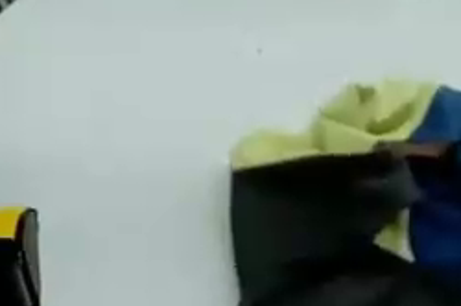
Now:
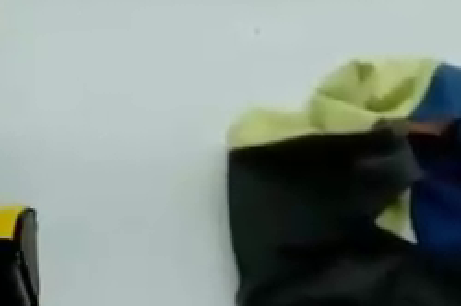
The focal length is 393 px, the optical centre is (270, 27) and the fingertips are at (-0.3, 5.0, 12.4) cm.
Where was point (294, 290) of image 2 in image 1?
[294, 305]
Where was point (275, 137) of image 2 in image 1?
[279, 157]
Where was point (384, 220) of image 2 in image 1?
[382, 239]
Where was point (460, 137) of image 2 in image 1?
[457, 159]
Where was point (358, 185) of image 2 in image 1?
[358, 205]
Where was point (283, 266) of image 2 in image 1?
[283, 282]
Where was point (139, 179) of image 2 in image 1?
[142, 195]
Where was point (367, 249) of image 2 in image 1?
[366, 267]
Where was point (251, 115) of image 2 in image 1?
[255, 136]
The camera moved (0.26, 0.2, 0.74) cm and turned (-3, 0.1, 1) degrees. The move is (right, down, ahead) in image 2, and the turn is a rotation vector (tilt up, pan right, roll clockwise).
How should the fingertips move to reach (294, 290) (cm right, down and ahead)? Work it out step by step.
Same point in image 1: (294, 305)
Lens distortion: too large to triangulate
Estimated depth: about 16.4 cm
Right of the camera: about 1.2 cm
Down from the camera: about 13.1 cm
Offset = (right, down, depth) - fingertips = (1.2, 13.1, 16.4) - (-0.3, 5.0, 12.4) = (1.5, 8.1, 4.0) cm
Between the fingers? no
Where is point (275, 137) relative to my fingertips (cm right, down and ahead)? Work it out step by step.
Same point in image 1: (279, 157)
Lens distortion: small
Corrected for the turn = (279, 157) rotated by (3, -0.1, -1) degrees = (280, 134)
Disparity in x = 280 - 275 = 5 px, too small to triangulate
Estimated depth: about 27.1 cm
Right of the camera: about 0.4 cm
Down from the camera: about 7.8 cm
Offset = (right, down, depth) - fingertips = (0.4, 7.8, 27.1) - (-0.3, 5.0, 12.4) = (0.7, 2.8, 14.7) cm
Between the fingers? no
